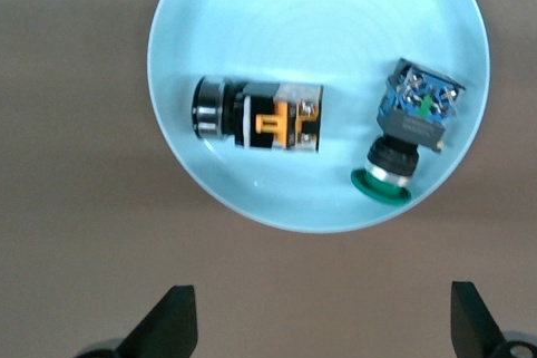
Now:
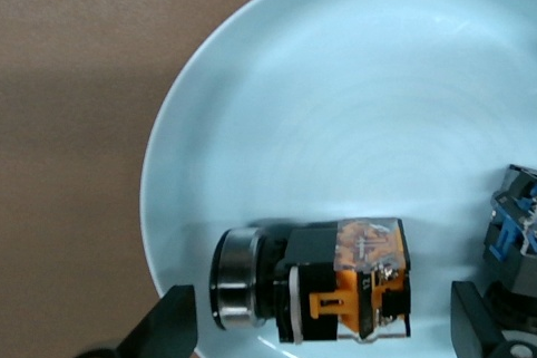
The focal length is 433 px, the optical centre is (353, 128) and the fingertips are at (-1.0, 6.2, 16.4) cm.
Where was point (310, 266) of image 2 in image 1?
[258, 97]
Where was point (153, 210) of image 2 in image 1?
[155, 57]
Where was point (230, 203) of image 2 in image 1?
[207, 62]
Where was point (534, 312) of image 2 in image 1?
[397, 148]
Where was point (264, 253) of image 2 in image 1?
[228, 92]
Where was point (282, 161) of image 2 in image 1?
[246, 36]
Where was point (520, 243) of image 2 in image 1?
[394, 103]
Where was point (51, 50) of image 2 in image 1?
out of view
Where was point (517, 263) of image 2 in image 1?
[390, 115]
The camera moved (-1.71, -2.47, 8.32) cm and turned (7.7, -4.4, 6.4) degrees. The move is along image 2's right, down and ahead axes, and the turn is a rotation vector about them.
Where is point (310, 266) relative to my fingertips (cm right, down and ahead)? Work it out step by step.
Same point in image 1: (258, 97)
Lens distortion: small
Corrected for the turn = (258, 97) rotated by (-7.7, 4.4, -6.4) degrees = (293, 164)
Shift in y = 164 - 266 = -102 px
Pixels from centre = 164 - 128 = 36 px
Depth = (focal length * move down - pixels from centre * move ahead) / shift = (433 * (-2.47) - 36 * 8.32) / (-102) = (-1069.51 - 299.52) / (-102) = -1369.03 / (-102) = 13.4 cm
Right of the camera = (x - centre x) * depth / focal length = (310 - 353) * 13.4 / 433 = -1.3 cm
Down from the camera = (y - centre y) * depth / focal length = (266 - 128) * 13.4 / 433 = 4.3 cm
From the fingertips = (right, down, depth) - fingertips = (-1.3, 4.3, 13.4) - (-1.0, 6.2, 16.4) = (-0.3, -1.9, -3.0) cm
Would the fingertips close on that exact spot? no
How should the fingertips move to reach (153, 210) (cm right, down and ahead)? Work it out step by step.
Same point in image 1: (155, 57)
Lens distortion: small
Corrected for the turn = (155, 57) rotated by (-7.7, 4.4, -6.4) degrees = (192, 137)
Shift in y = 137 - 210 = -73 px
Pixels from centre = 137 - 128 = 9 px
Depth = (focal length * move down - pixels from centre * move ahead) / shift = (433 * (-2.47) - 9 * 8.32) / (-73) = (-1069.51 - 74.88) / (-73) = -1144.39 / (-73) = 15.7 cm
Right of the camera = (x - centre x) * depth / focal length = (153 - 353) * 15.7 / 433 = -7.3 cm
Down from the camera = (y - centre y) * depth / focal length = (210 - 128) * 15.7 / 433 = 3.0 cm
From the fingertips = (right, down, depth) - fingertips = (-7.3, 3.0, 15.7) - (-1.0, 6.2, 16.4) = (-6.3, -3.2, -0.7) cm
Would the fingertips close on that exact spot? no
